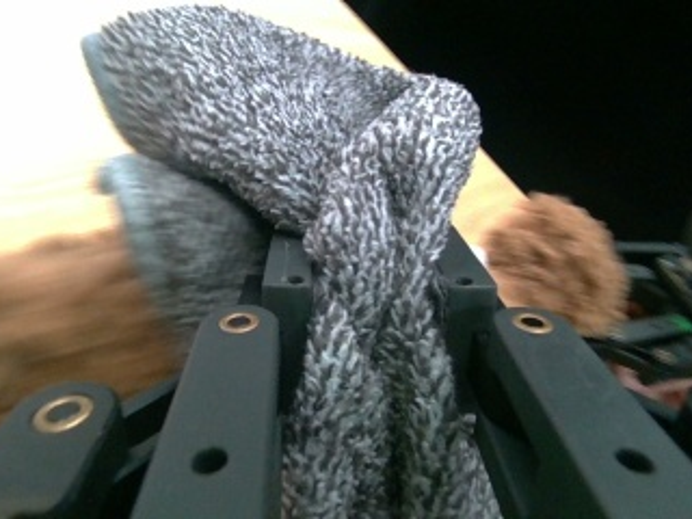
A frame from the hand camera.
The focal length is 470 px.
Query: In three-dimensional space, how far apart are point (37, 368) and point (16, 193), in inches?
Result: roughly 3.9 in
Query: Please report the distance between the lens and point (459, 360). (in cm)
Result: roughly 8.3 cm
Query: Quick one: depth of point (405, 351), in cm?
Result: roughly 8.2 cm
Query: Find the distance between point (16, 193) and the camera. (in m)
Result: roughly 0.233 m
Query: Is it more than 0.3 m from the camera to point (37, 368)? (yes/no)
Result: no
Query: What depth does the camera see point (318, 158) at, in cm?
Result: roughly 9.6 cm
